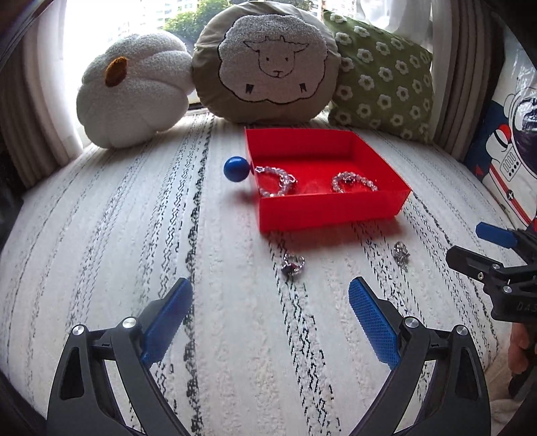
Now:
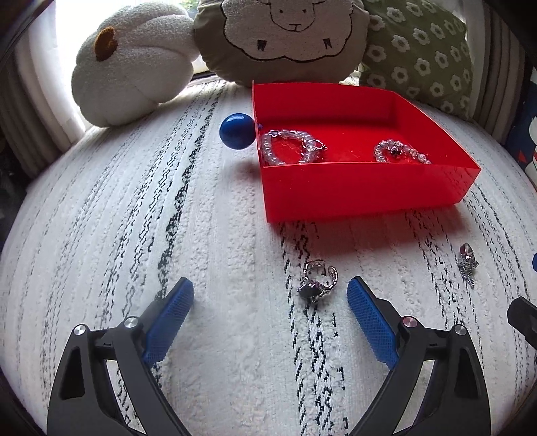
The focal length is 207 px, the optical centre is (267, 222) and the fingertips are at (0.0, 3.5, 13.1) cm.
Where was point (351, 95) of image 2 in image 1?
[319, 137]
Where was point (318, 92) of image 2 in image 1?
[293, 136]
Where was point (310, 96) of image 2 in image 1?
[287, 140]
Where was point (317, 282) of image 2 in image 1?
[292, 263]
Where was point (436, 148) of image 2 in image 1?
[383, 176]
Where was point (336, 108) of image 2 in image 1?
[306, 147]
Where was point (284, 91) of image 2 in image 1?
[267, 136]
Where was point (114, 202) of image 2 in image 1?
[136, 216]
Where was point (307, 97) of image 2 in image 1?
[285, 140]
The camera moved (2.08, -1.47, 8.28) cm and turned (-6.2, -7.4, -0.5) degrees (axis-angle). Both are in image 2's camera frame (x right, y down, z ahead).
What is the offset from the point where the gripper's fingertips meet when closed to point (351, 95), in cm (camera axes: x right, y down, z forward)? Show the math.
In image 1: (319, 137)
Lens distortion: too large to triangulate
Depth by eye ≈ 22.0 cm
Right of the camera ≈ 11.1 cm
Down from the camera ≈ -16.9 cm
From the fingertips = (right, down, depth) − fingertips = (11.1, -16.9, 22.0) − (0.0, 3.5, 13.1) = (11.1, -20.4, 8.9) cm
Is that point where the fingertips would close? no
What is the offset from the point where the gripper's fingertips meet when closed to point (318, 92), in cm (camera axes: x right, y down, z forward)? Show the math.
In image 1: (293, 136)
Lens distortion: too large to triangulate
Depth by eye ≈ 21.9 cm
Right of the camera ≈ 6.5 cm
Down from the camera ≈ -16.5 cm
From the fingertips = (right, down, depth) − fingertips = (6.5, -16.5, 21.9) − (0.0, 3.5, 13.1) = (6.5, -20.0, 8.8) cm
Is that point where the fingertips would close? no
